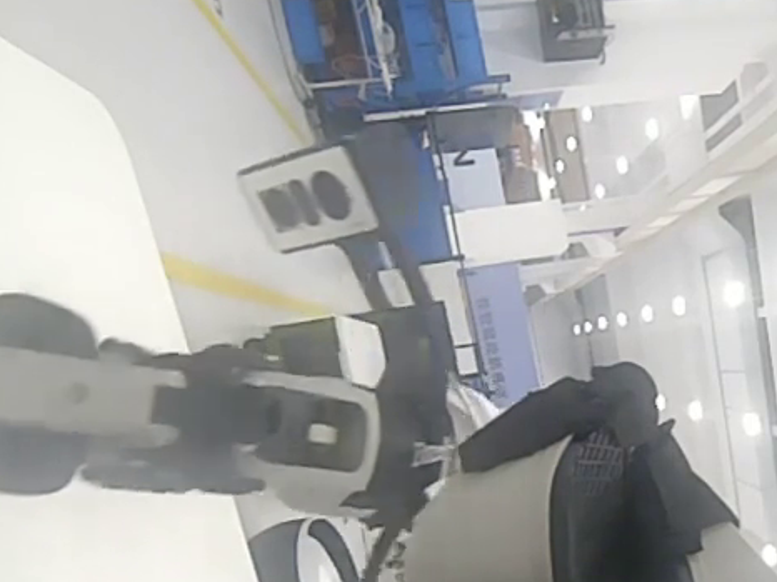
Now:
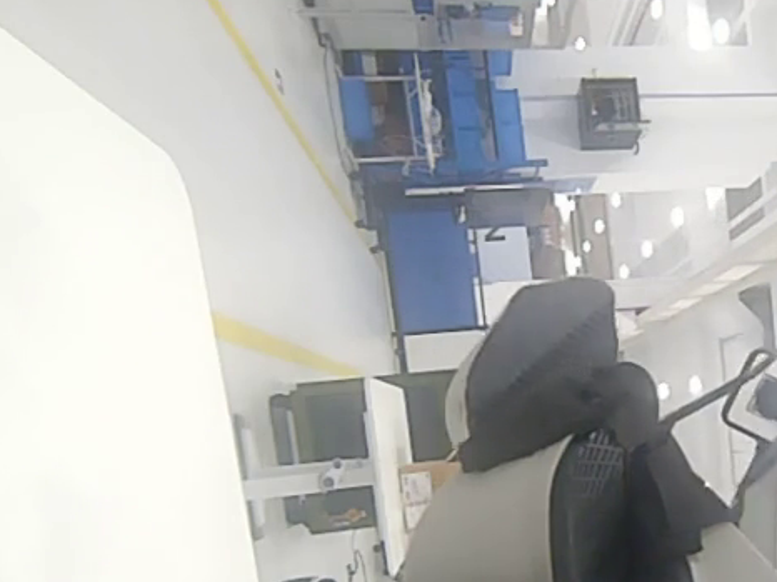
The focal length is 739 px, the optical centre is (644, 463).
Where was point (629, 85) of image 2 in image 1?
out of view
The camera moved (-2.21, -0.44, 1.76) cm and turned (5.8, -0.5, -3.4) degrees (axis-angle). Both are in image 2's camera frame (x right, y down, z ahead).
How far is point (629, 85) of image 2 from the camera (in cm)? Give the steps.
Same point in image 1: out of view, so can't triangulate
Estimated depth: about 503.4 cm
